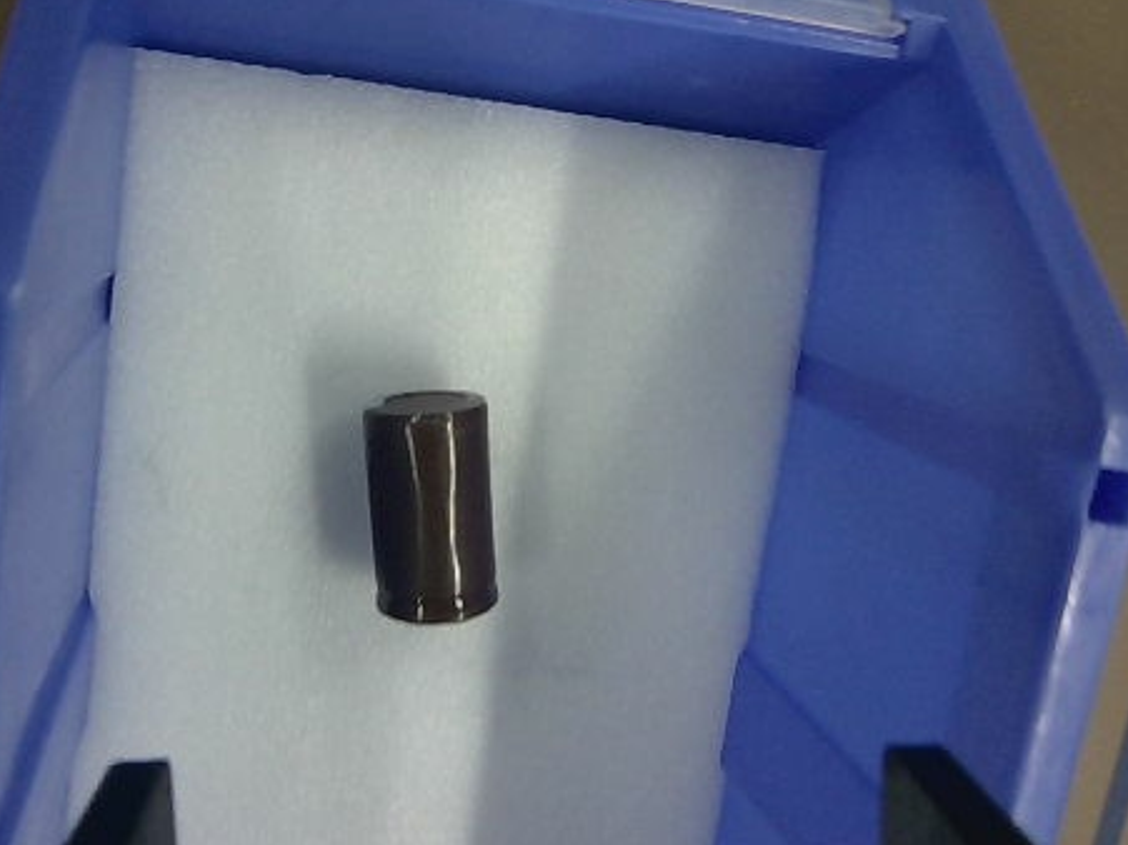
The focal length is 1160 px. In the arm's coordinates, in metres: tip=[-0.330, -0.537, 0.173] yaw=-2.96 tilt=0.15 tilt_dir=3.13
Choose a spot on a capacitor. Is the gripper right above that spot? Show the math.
Capacitor: pixel (428, 503)
Spot straight below the gripper: (415, 539)
Offset right in the picture: about 0.004 m
Offset up in the picture: about 0.008 m
Picture right, in the arm's axes = (cos(yaw), sin(yaw)) = (cos(-2.96), sin(-2.96)) = (-0.984, -0.181)
Picture up, in the arm's axes = (-sin(yaw), cos(yaw)) = (0.181, -0.984)
Move = offset right * picture right + offset up * picture up = 0.004 * (-0.984, -0.181) + 0.008 * (0.181, -0.984) = (-0.002, -0.009) m
Target = tip + move = (-0.330, -0.537) + (-0.002, -0.009) = (-0.332, -0.546) m
Length of the move = sqrt((-0.002)^2 + (-0.009)^2) = 0.009 m
Lined up (within 0.02 m)? 0.009 < 0.02, so yes
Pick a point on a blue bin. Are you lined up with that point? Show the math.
Blue bin: pixel (926, 376)
Spot straight below the gripper: (415, 539)
Offset right in the picture: about 0.113 m
Offset up in the picture: about 0.038 m
Picture right, in the arm's axes = (cos(yaw), sin(yaw)) = (cos(-2.96), sin(-2.96)) = (-0.984, -0.181)
Picture up, in the arm's axes = (-sin(yaw), cos(yaw)) = (0.181, -0.984)
Move = offset right * picture right + offset up * picture up = 0.113 * (-0.984, -0.181) + 0.038 * (0.181, -0.984) = (-0.104, -0.058) m
Target = tip + move = (-0.330, -0.537) + (-0.104, -0.058) = (-0.434, -0.595) m
Length of the move = sqrt((-0.104)^2 + (-0.058)^2) = 0.119 m
Lined up (within 0.02 m)? 0.119 >= 0.02, so no
